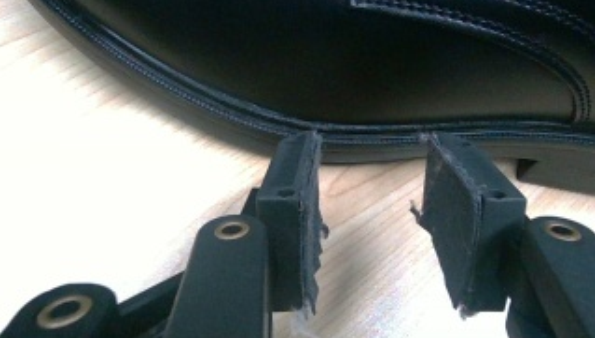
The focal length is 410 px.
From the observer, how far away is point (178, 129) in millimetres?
147

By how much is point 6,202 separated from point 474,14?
14.6cm

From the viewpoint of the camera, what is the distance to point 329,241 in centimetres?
13.1

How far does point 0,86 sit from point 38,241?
0.062 metres

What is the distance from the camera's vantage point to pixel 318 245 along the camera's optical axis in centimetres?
9.0

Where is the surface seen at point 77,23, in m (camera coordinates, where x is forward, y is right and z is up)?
(0.133, -0.069, 0.046)

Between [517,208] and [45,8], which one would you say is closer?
[517,208]

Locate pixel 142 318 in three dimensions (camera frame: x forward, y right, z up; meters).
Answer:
(0.065, -0.023, -0.023)

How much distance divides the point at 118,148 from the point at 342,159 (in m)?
0.075

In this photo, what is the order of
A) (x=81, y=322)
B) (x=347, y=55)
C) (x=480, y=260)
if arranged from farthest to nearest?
(x=347, y=55)
(x=480, y=260)
(x=81, y=322)

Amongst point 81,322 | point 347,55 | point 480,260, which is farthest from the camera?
point 347,55

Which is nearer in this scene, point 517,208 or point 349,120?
point 517,208

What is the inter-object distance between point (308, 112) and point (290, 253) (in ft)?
0.206

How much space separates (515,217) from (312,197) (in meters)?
0.039

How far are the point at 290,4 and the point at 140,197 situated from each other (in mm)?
76

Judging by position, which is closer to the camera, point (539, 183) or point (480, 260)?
point (480, 260)

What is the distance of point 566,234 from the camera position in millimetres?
68

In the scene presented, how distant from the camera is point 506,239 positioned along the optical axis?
7.4 centimetres

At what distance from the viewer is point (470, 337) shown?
11.9cm

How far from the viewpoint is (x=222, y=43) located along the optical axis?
0.120 metres

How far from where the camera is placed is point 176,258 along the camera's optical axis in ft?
0.412

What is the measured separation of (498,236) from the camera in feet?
0.244

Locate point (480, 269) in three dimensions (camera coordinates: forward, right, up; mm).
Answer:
(77, 36, -20)
